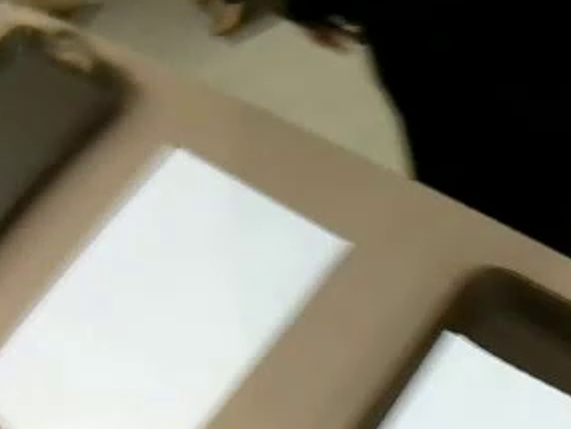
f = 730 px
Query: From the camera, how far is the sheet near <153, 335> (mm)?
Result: It's roughly 579 millimeters from the lens.
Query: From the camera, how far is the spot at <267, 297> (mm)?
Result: It's roughly 566 millimeters from the lens.
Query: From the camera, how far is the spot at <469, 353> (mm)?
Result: It's roughly 483 millimeters from the lens.
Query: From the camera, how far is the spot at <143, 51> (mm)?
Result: It's roughly 2368 millimeters from the lens.
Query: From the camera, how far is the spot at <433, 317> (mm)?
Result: It's roughly 484 millimeters from the lens.
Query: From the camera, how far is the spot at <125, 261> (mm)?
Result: It's roughly 633 millimeters from the lens.
